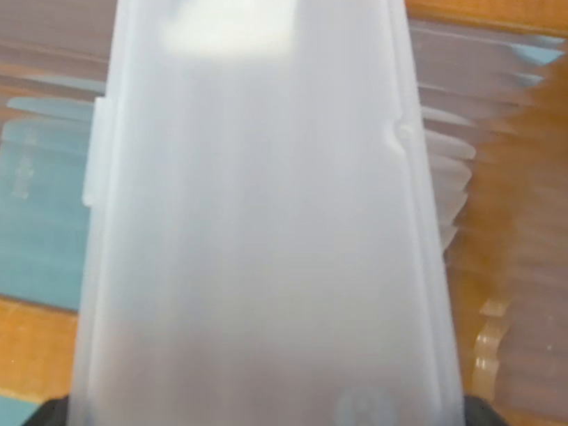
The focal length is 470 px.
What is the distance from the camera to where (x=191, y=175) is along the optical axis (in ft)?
0.336

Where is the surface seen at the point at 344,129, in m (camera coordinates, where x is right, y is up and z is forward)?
(0.013, 0.018, 0.107)

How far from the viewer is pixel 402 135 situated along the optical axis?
0.350 feet

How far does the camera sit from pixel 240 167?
0.104 m

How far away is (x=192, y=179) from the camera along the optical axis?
10.2 cm

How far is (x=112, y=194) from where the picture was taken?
0.327ft

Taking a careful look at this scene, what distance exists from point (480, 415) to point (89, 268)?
7.8 cm

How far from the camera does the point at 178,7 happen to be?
0.114 m

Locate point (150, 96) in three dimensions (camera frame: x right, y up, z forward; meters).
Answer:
(-0.032, 0.026, 0.107)

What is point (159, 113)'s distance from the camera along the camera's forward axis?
4.17 inches

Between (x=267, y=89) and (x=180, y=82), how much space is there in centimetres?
2.1

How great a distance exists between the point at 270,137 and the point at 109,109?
0.039m

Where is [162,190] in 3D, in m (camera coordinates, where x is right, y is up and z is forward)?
(-0.027, 0.005, 0.101)

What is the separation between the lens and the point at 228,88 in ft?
0.358

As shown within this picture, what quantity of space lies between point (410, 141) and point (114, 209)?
0.218 feet

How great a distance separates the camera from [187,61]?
110 mm
